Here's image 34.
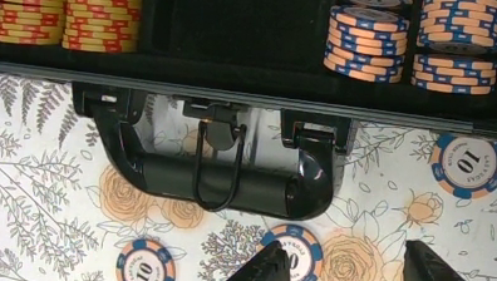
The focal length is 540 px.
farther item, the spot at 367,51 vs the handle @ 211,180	The handle @ 211,180
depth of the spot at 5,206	393 millimeters
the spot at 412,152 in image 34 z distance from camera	287 millimeters
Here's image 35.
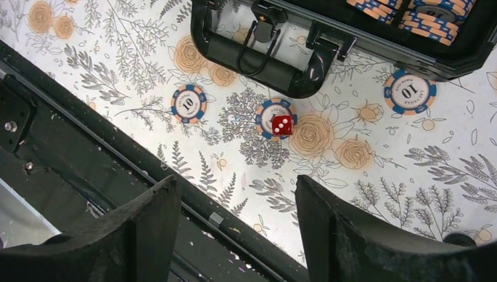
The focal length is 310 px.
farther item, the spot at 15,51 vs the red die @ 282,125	The spot at 15,51
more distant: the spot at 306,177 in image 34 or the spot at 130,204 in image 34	The spot at 130,204 in image 34
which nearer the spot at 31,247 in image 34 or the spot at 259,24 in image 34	The spot at 259,24 in image 34
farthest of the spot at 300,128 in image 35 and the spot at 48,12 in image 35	The spot at 48,12 in image 35
